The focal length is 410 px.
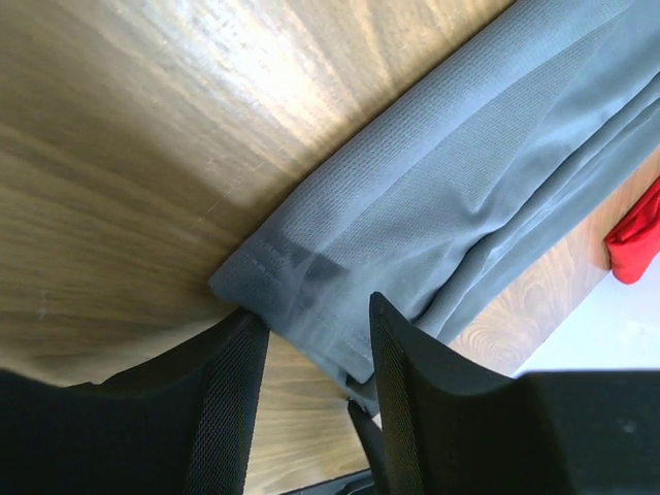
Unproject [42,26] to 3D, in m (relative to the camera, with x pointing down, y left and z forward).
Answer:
(-0.038, 0.049, 0.068)

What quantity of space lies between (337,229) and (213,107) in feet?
0.194

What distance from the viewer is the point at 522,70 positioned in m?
0.150

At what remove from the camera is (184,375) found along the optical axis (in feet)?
0.248

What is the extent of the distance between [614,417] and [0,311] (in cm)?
11.7

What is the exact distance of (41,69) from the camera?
0.071 meters

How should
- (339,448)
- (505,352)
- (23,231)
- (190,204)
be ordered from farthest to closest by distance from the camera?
(505,352), (339,448), (190,204), (23,231)

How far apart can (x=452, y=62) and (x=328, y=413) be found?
21.8cm

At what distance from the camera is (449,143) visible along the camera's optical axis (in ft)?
0.504

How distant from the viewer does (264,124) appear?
10.6 centimetres

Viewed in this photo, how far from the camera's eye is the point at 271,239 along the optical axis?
0.126 metres

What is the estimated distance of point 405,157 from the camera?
135mm

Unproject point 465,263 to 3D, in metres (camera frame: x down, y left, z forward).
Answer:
(0.006, -0.072, 0.219)

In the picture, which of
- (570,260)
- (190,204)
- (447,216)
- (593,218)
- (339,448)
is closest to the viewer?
(190,204)

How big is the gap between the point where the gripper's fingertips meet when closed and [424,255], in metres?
0.063

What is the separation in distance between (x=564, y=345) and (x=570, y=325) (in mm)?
38

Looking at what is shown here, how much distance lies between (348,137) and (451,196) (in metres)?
0.064

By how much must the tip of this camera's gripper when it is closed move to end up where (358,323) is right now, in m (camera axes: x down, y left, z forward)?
(0.014, -0.018, 0.040)

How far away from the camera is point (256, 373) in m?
0.120

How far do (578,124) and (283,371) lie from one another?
0.636 feet

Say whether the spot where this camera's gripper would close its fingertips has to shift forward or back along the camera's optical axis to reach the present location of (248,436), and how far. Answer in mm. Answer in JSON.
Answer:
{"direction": "back", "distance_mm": 40}

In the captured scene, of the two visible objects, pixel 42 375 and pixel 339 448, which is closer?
pixel 42 375

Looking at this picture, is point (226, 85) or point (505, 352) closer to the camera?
point (226, 85)

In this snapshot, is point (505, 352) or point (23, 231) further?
point (505, 352)

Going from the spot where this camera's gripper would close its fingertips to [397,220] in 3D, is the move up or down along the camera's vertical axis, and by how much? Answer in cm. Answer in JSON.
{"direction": "up", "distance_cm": 3.1}

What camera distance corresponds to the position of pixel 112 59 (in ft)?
0.251

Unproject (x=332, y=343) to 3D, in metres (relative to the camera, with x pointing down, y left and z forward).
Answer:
(0.042, 0.000, 0.187)
